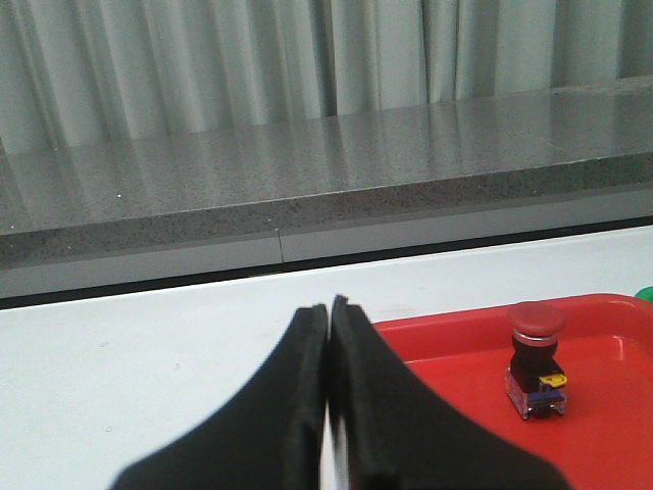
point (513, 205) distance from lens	0.625 m.
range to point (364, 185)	0.628 m.
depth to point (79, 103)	1.154 m.
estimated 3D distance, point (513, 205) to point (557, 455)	0.354 m.
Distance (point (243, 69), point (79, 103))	0.383 m.
